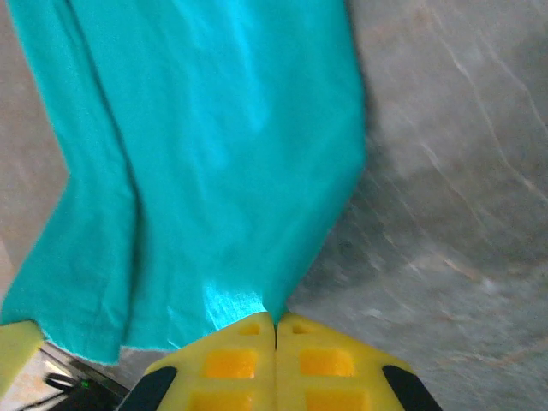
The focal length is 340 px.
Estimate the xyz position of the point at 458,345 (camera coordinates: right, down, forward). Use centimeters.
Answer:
(6.1, 4.8, 11.2)

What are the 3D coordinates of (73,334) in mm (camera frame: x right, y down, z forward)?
(-123, 79, 200)

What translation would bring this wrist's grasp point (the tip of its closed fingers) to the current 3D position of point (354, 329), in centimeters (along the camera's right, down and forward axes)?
(3.1, 1.7, 4.6)

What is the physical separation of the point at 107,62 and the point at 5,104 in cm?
23.4

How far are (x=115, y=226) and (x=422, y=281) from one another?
7.59 inches

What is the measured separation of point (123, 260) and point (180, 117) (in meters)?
0.110

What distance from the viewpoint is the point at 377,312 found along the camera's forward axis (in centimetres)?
12.9

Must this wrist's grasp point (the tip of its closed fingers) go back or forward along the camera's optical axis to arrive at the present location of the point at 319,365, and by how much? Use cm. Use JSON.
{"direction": "back", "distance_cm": 2.2}

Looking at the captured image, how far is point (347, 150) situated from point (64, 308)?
19.8 centimetres

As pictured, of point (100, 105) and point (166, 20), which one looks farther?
point (100, 105)

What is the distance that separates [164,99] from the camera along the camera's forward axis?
168mm

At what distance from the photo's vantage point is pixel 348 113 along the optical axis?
11.0 cm

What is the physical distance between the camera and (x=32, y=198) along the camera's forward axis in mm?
376

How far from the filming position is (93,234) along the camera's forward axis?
9.02 inches

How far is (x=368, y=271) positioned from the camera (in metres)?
0.126

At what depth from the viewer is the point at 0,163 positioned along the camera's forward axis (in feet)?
1.365

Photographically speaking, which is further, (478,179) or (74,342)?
(74,342)

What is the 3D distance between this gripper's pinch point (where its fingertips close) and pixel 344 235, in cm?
4.9

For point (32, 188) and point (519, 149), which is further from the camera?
point (32, 188)

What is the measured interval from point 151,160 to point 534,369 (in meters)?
0.189

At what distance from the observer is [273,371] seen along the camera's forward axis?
62 millimetres

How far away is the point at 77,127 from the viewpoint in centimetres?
22.6

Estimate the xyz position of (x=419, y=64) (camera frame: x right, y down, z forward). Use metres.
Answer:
(0.041, -0.040, 0.096)

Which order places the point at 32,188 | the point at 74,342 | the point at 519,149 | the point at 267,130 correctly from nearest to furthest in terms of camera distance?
the point at 519,149 → the point at 267,130 → the point at 74,342 → the point at 32,188

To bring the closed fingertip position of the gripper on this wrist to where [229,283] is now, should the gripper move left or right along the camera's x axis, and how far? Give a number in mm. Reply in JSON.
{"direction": "left", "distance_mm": 24}

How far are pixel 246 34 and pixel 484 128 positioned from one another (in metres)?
0.086

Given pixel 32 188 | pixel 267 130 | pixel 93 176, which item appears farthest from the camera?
pixel 32 188
